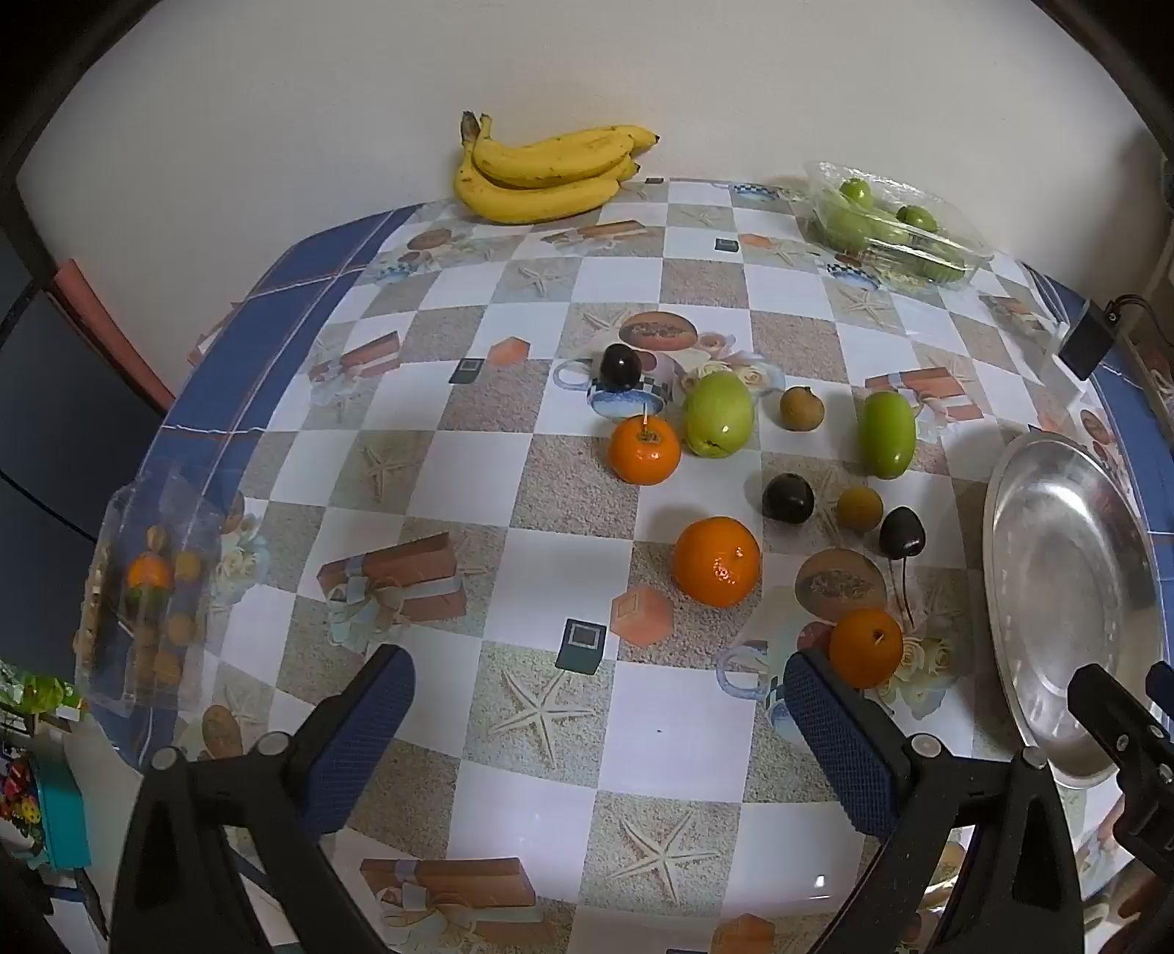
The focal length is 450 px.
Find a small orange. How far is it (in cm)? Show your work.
Location: (646, 448)
Endpoints: (608, 450), (680, 450)
Apparent span = 680 - 608 = 72 px
Physical span ≈ 3.6 cm
Depth = focal length · physical span / apparent span = 450 · 3.6 / 72 = 22.5 cm
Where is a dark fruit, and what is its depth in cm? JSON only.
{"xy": [789, 498], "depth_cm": 20.5}
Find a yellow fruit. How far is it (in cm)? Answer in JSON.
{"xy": [577, 160], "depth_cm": 32.9}
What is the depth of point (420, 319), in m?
0.324
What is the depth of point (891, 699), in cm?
17.1
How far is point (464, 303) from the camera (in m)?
0.325
